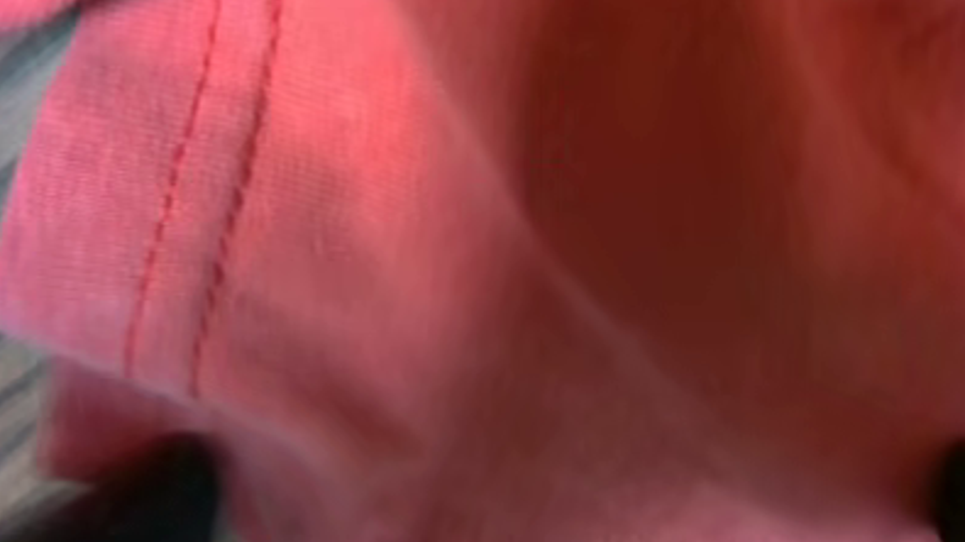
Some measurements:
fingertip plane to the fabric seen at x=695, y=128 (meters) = 0.010
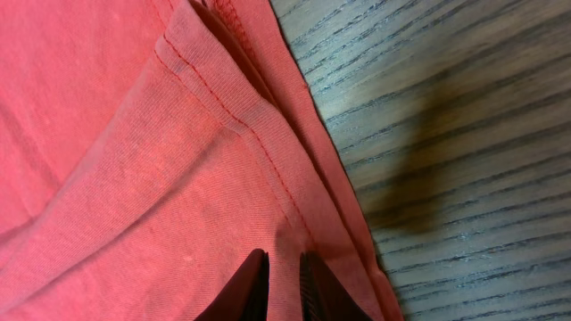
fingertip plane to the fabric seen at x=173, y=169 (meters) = 0.029
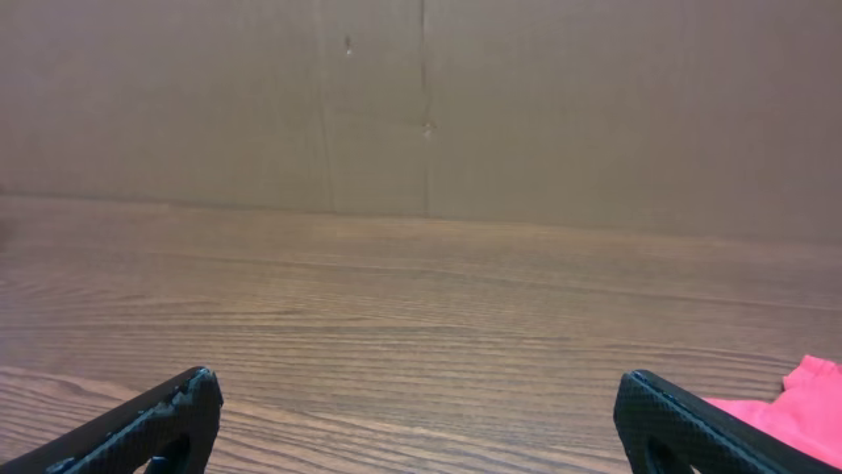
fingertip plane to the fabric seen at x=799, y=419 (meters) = 0.151
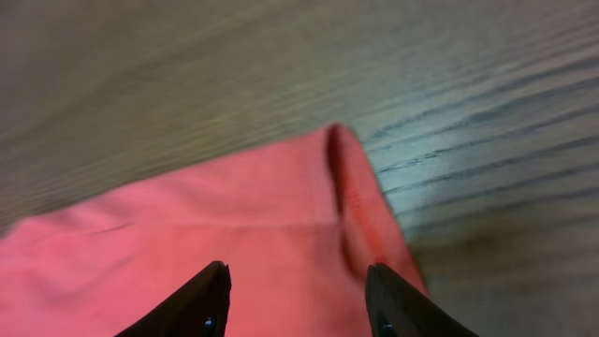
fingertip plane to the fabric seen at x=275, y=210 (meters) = 0.074
